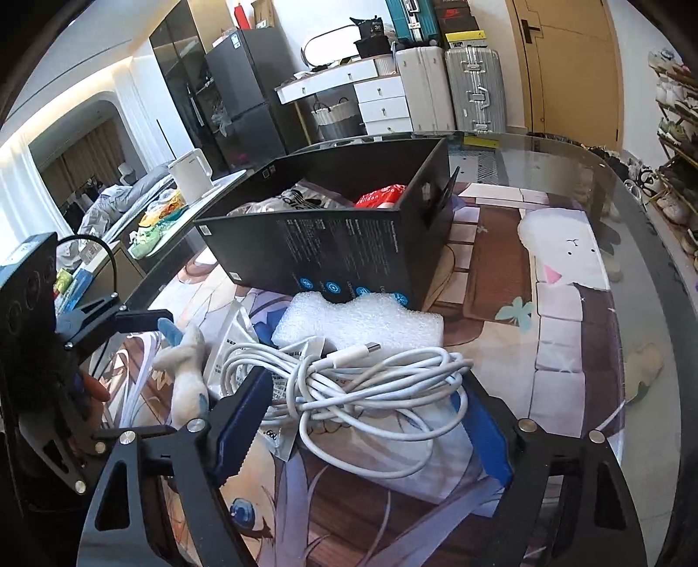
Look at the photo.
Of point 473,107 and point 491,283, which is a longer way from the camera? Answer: point 473,107
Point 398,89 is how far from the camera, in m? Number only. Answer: 1.53
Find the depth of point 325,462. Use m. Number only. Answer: 0.12
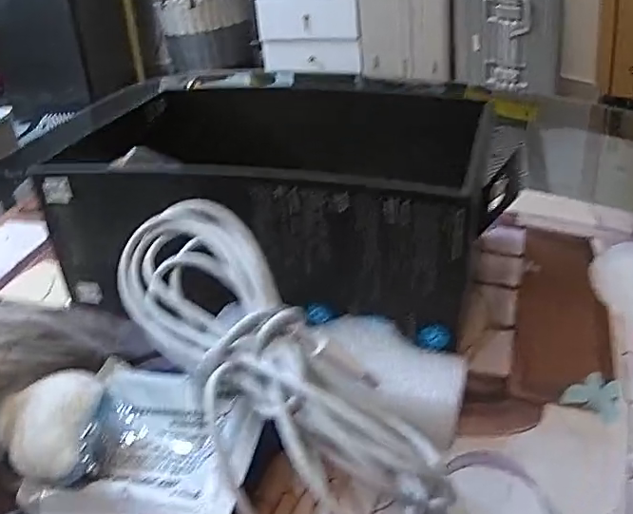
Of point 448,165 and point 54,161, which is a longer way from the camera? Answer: point 448,165
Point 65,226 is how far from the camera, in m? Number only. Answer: 0.25
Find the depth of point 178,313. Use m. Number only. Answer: 0.19
